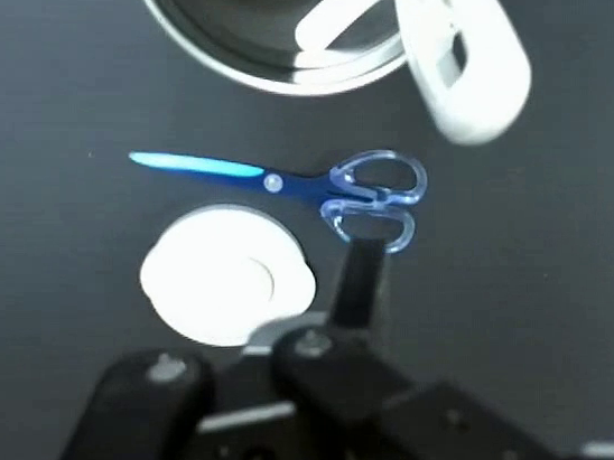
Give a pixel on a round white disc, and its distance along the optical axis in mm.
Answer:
(222, 282), 488 mm

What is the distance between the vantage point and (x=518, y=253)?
0.502 m

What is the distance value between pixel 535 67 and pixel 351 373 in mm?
377

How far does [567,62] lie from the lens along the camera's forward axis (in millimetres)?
447

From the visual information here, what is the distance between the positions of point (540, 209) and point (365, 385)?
40.6cm

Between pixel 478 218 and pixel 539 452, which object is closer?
pixel 539 452

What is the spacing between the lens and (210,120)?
1.510ft

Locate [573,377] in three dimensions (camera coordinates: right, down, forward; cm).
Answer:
(18.0, 10.2, 54.4)

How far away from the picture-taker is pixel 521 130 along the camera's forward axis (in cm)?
46.6

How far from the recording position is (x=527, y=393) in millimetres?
549

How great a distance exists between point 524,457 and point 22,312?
18.16 inches

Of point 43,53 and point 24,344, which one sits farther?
point 24,344

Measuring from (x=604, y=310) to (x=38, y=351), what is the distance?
0.348m

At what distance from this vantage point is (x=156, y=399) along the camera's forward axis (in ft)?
0.352

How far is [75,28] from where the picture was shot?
43.8 cm

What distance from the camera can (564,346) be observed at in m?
0.533

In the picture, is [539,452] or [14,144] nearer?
[539,452]

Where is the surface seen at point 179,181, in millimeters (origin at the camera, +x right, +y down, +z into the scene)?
(-68, -27, 476)
